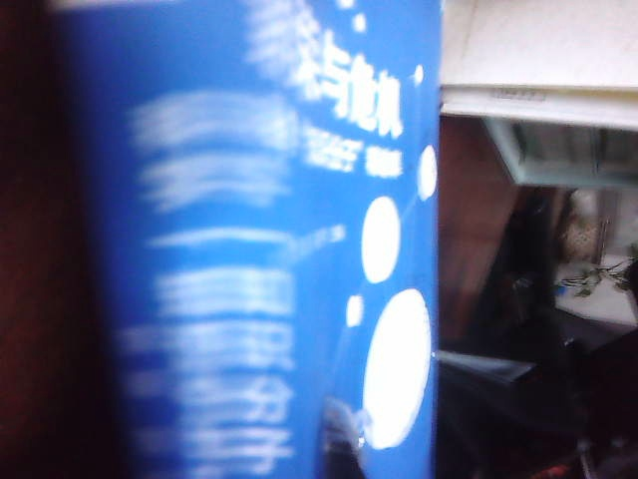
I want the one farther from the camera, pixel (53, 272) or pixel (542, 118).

Ranking pixel (53, 272) and pixel (542, 118) by depth, the farther comes out as pixel (542, 118).

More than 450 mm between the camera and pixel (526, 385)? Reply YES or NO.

NO

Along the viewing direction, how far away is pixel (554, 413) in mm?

Measured from the camera, pixel (554, 413) is 196 mm away.

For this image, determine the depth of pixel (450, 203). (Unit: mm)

From the viewpoint of this photo, pixel (450, 203) is 275 mm away.

